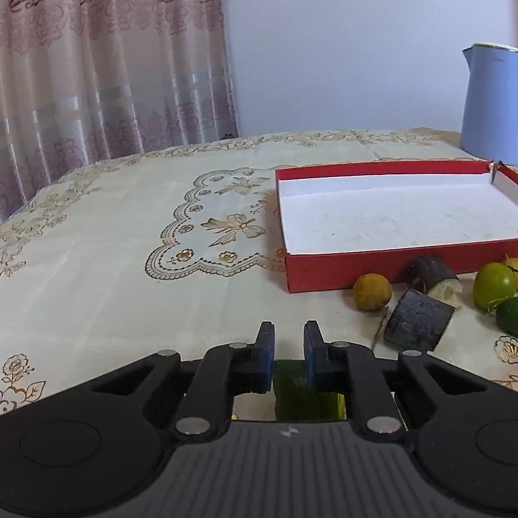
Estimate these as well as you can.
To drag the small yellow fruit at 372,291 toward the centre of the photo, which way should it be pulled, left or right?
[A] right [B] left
B
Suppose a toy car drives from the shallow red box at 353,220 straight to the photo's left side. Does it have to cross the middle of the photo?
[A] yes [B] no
A
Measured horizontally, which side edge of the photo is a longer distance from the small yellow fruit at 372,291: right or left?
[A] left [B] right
A
